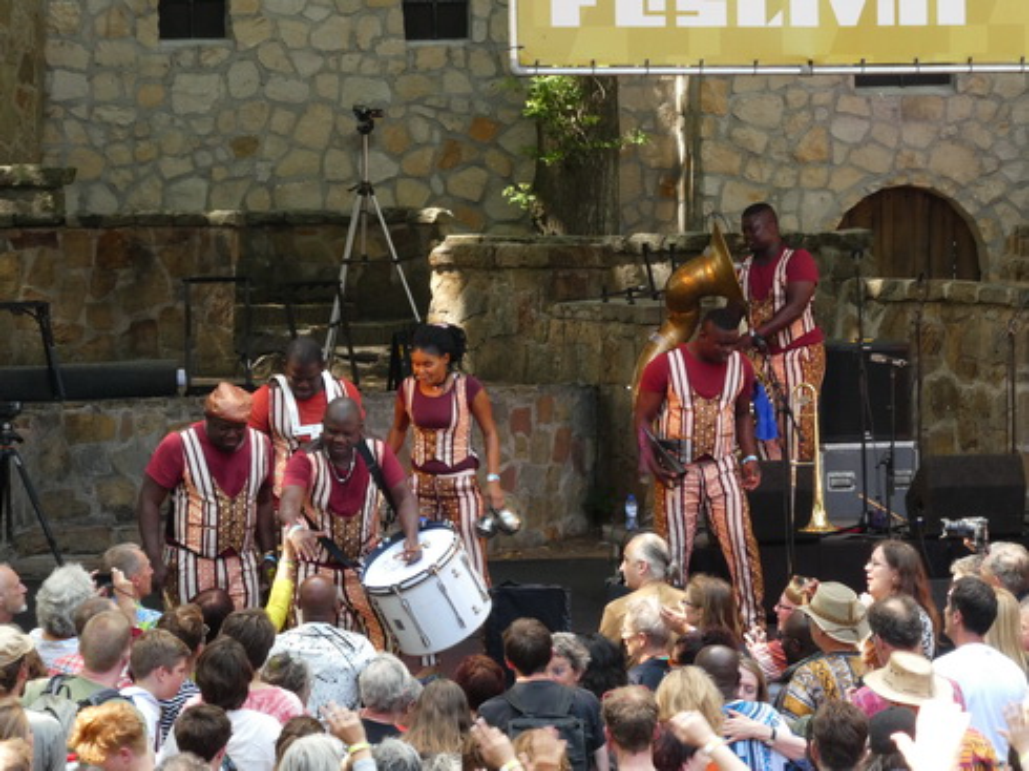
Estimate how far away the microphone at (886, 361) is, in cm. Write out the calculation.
Opposite edges: (869, 356), (908, 364)
Physical size parallel to the image plane ≈ 21.9 cm
Size in pixels = √((908 − 869)² + (364 − 356)²) = 40 px
Focal length ≈ 4740 px
Depth = focal length × physical size ÷ size in pixels = 4740 × 21.9 ÷ 40 = 2595.2 cm
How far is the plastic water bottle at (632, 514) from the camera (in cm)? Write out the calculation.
Opposite edges: (631, 493), (632, 530)
Physical size parallel to the image plane ≈ 18.1 cm
Size in pixels = √((632 − 631)² + (530 − 493)²) = 37 px
Depth = focal length × physical size ÷ size in pixels = 4740 × 18.1 ÷ 37 = 2318.8 cm
